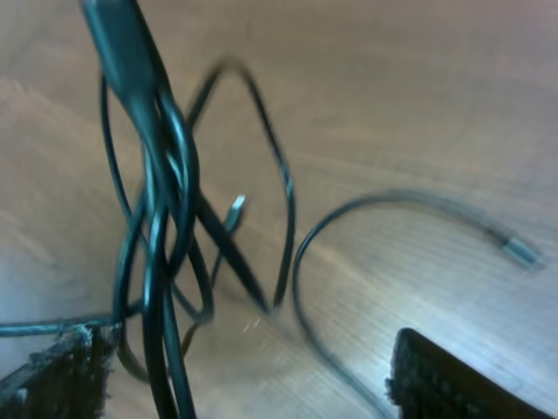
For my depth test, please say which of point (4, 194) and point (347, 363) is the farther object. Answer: Between point (4, 194) and point (347, 363), the one lying at greater depth is point (4, 194).
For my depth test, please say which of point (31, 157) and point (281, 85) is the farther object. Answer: Between point (31, 157) and point (281, 85), the one lying at greater depth is point (31, 157).
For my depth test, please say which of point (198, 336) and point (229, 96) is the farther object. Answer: Between point (198, 336) and point (229, 96), the one lying at greater depth is point (229, 96).
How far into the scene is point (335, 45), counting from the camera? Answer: By my estimate, point (335, 45) is 44.1 centimetres from the camera.
